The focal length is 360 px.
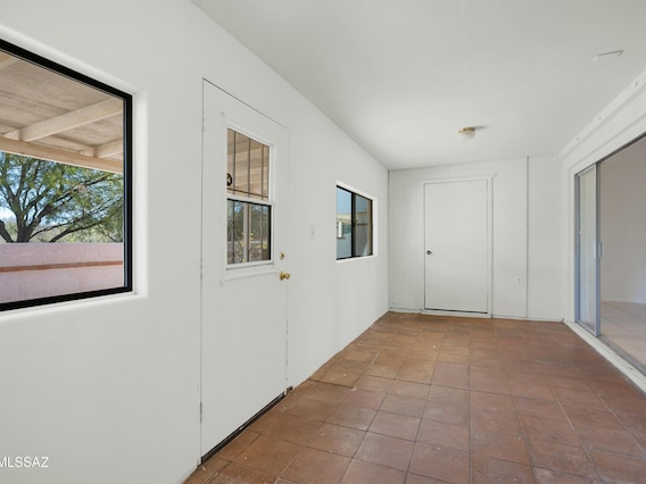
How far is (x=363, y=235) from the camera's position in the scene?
5.27 meters

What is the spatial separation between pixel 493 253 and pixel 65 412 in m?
5.81

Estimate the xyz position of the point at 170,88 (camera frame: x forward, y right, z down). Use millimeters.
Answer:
(1777, -773, -777)

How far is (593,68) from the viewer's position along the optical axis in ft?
8.88

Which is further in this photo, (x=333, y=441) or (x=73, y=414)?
(x=333, y=441)

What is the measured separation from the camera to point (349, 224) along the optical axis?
15.5 feet

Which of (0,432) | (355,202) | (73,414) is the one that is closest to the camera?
(0,432)

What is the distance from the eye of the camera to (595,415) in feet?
8.42

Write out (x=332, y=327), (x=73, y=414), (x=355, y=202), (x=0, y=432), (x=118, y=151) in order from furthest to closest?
(x=355, y=202)
(x=332, y=327)
(x=118, y=151)
(x=73, y=414)
(x=0, y=432)

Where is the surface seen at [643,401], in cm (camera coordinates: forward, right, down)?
(277, 244, 122)

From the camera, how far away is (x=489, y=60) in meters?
2.59

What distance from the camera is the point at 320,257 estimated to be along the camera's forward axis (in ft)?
11.5

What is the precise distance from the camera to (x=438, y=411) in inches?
103

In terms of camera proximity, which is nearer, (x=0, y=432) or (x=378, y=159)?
(x=0, y=432)

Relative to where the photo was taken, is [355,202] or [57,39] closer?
[57,39]

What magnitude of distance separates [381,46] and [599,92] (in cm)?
215

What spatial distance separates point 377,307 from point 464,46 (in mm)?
3925

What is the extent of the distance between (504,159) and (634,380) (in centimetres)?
356

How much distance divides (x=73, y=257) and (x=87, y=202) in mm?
241

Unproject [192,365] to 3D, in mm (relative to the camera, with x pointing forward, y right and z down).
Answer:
(1921, -711, 672)

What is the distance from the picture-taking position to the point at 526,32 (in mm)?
2243

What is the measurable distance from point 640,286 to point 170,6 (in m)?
7.71

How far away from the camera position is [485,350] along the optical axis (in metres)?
4.08
